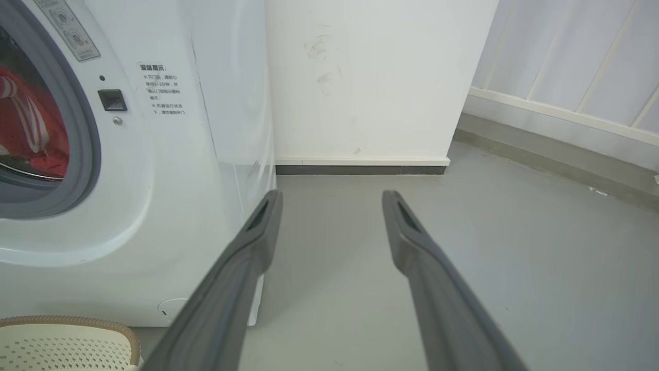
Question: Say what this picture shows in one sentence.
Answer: Two dark gripper fingers reach out over a smooth grey floor, with a white front-loading washing machine holding something red on the left, part of a cream basket below it, and pale walls behind.

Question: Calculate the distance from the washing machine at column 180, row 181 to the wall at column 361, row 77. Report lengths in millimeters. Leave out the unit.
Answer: 673

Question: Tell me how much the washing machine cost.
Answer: The photo doesn't show what the washing machine cost, so I can't tell.

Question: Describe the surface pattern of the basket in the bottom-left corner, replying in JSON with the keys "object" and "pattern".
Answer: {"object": "basket", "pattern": "rows of small holes"}

